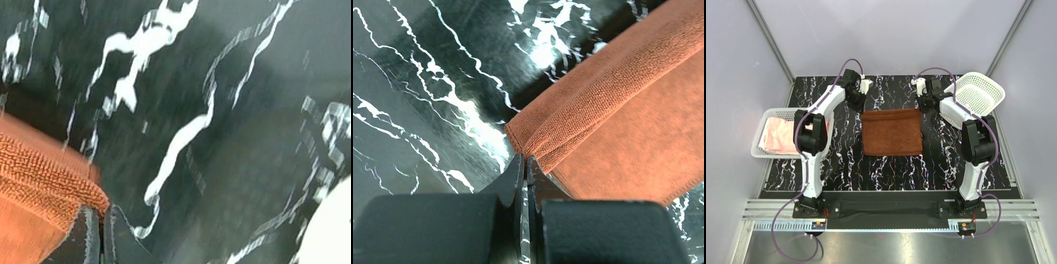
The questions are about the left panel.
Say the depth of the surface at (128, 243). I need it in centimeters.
About 10.5 cm from the camera.
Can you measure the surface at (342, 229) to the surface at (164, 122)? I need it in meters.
Estimated: 0.106 m.
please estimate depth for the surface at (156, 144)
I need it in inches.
It's 8.7 in away.
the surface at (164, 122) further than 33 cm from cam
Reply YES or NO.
NO
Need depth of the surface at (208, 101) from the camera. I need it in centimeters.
Maybe 22.5 cm.
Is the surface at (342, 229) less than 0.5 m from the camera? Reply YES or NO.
YES
